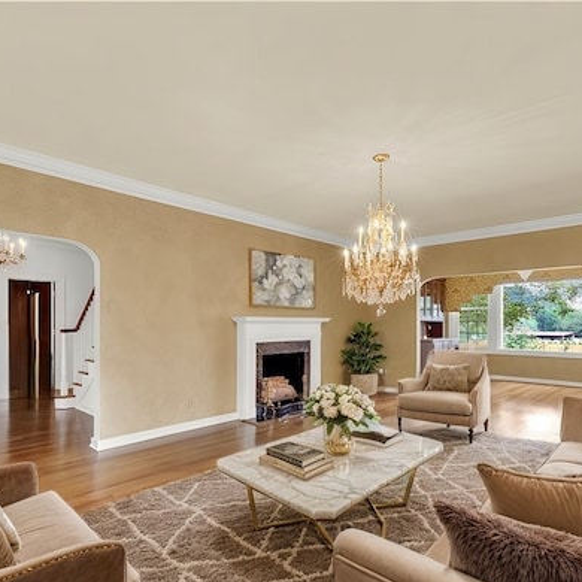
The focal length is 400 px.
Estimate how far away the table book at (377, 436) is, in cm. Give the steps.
Endpoints: (356, 431), (397, 442)
Actual size ≈ 31.3 cm
Apparent size = √((397 − 356)² + (442 − 431)²) = 42 px
Distance = focal length × actual size / apparent size = 400 × 31.3 / 42 = 298.1 cm
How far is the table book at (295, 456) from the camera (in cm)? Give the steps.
Endpoints: (269, 446), (321, 460)
Actual size ≈ 33.6 cm
Apparent size = √((321 − 269)² + (460 − 446)²) = 54 px
Distance = focal length × actual size / apparent size = 400 × 33.6 / 54 = 248.9 cm
